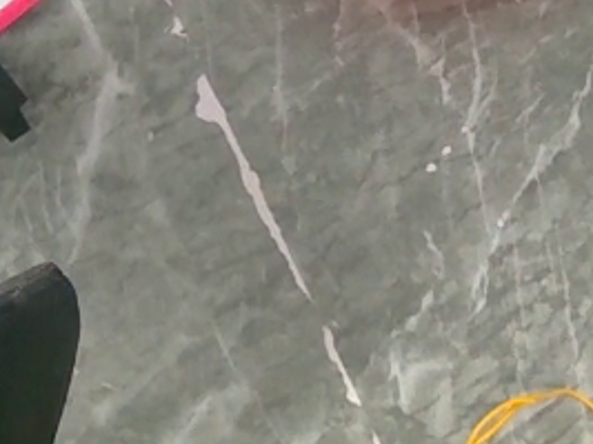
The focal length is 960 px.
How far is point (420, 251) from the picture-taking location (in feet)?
1.22

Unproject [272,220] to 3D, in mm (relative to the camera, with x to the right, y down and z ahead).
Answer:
(-8, -1, 368)

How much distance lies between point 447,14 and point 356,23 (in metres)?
0.04

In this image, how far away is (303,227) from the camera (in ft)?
1.21

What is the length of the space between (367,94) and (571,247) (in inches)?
4.09

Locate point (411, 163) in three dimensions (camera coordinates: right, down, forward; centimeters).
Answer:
(4.7, -2.4, 38.4)

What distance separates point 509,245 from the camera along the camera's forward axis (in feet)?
1.24

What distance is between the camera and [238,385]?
0.34 m

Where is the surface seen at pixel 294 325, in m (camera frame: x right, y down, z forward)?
(0.000, 0.037, 0.354)

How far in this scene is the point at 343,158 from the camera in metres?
0.38

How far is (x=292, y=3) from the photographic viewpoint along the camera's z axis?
1.332 ft

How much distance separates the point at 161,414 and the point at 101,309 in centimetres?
4.3

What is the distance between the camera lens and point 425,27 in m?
0.41

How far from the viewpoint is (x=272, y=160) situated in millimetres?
377

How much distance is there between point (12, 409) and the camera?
0.421 ft

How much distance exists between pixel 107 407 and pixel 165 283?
0.157 feet
